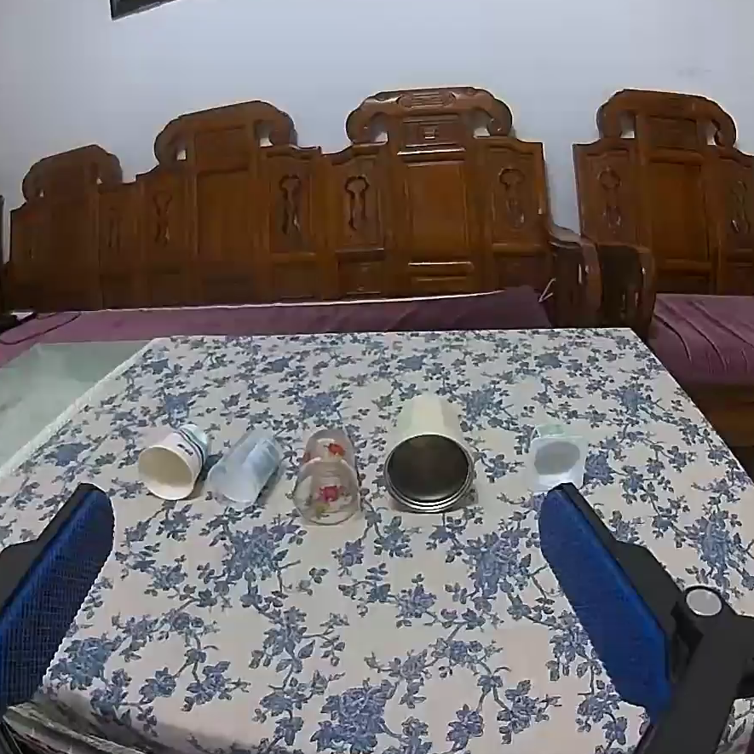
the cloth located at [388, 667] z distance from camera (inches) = 13.5
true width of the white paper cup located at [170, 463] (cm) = 6.4
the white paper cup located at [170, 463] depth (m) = 0.564
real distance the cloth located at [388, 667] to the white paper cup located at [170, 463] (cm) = 33.3
